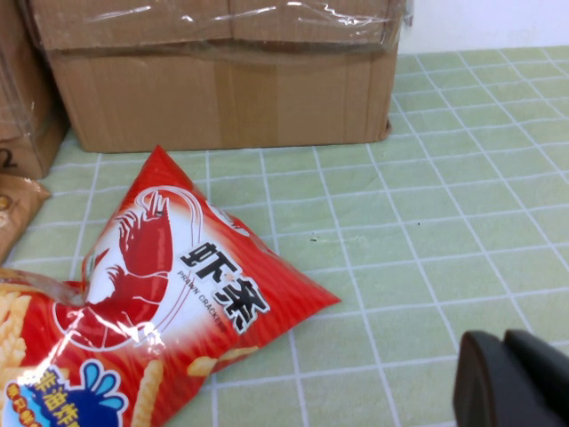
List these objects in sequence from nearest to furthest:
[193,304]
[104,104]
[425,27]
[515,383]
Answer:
1. [515,383]
2. [193,304]
3. [104,104]
4. [425,27]

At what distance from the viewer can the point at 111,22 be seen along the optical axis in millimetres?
410

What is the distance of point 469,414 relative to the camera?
108 mm

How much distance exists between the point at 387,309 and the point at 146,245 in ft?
0.536

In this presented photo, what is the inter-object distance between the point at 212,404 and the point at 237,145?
26.0cm

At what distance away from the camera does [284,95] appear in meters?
0.466

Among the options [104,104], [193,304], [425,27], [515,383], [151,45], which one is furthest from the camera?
[425,27]

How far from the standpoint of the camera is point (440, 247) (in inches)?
15.81

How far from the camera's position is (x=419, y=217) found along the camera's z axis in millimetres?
428

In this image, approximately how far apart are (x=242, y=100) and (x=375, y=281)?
200 mm

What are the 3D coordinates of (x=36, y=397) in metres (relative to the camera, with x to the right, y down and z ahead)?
(-0.112, 0.078, 0.248)

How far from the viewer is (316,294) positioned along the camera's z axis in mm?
335

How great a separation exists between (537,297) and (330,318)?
140 millimetres

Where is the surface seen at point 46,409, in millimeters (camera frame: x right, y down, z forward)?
(-108, 83, 247)

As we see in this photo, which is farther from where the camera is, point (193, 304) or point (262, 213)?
point (262, 213)

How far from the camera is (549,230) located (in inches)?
16.29

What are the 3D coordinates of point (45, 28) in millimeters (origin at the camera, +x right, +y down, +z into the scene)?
(-181, -151, 413)

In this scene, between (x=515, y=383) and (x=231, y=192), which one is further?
(x=231, y=192)

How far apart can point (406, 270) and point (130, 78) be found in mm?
272

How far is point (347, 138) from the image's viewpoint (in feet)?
1.645

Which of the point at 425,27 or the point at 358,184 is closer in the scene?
the point at 358,184

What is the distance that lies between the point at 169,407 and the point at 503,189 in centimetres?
32.2

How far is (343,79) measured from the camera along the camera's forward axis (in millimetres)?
458
